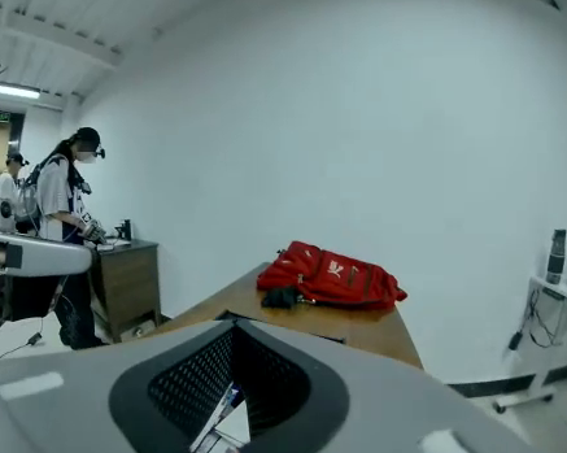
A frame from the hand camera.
1. Which would the camera see as farther away: the surface at (210, 148) or the surface at (210, 313)? Use a full sentence.
Ranking the surface at (210, 148) and the surface at (210, 313) by depth, the farther comes out as the surface at (210, 148).
2. Estimate how far from the lens the surface at (308, 322) is. (in centimeters) Use a full sentence.
The distance from the camera to the surface at (308, 322) is 51.2 centimeters.
3. How far is the surface at (223, 244) to the surface at (160, 123)? (in centimeters) Use a full sentence.
Taking depth into account, the surface at (223, 244) and the surface at (160, 123) are 107.3 centimeters apart.
4. The surface at (210, 313) is how far from the surface at (210, 148)? (in centimeters) Use a full sentence.
Measured point to point, the surface at (210, 148) and the surface at (210, 313) are 98.3 centimeters apart.
5. Distance of the surface at (101, 200) from the lens? (in centimeters) Use a full sentence.
From the viewpoint of this photo, the surface at (101, 200) is 153.1 centimeters away.
6. Find the depth of the surface at (223, 244). (in centimeters) Use a full sentence.
The surface at (223, 244) is at a depth of 113.4 centimeters.
7. The surface at (160, 123): less than 200 centimeters from camera? Answer yes or no.
Yes.
